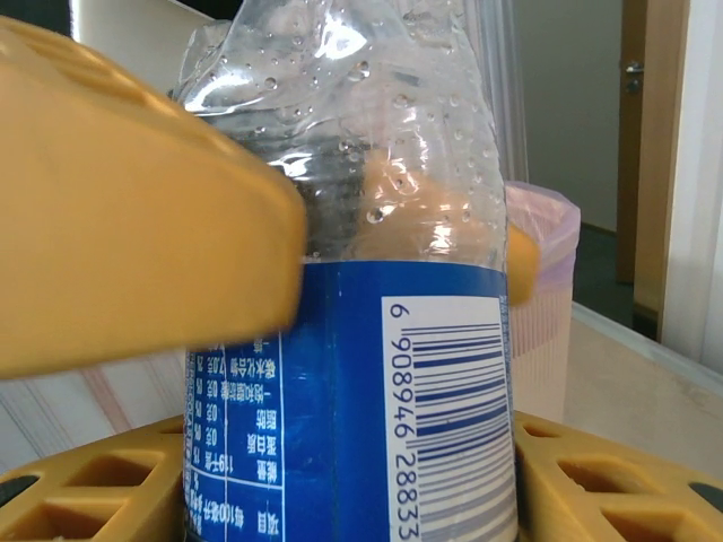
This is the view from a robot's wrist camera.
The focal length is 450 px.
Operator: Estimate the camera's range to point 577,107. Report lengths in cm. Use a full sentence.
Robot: In camera coordinates, point 577,107 has a depth of 229.7 centimeters.
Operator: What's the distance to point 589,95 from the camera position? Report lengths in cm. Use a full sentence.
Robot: The camera sees point 589,95 at a depth of 219.3 centimeters.
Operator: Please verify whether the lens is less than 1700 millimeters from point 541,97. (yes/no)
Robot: no
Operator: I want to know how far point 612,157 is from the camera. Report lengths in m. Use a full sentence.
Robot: The camera sees point 612,157 at a depth of 2.213 meters.
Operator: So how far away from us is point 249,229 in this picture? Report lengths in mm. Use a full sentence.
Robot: The z-distance from the camera to point 249,229 is 44 millimeters.
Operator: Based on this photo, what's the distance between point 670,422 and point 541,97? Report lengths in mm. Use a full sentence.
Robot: From point 670,422 to point 541,97 it is 2406 millimeters.
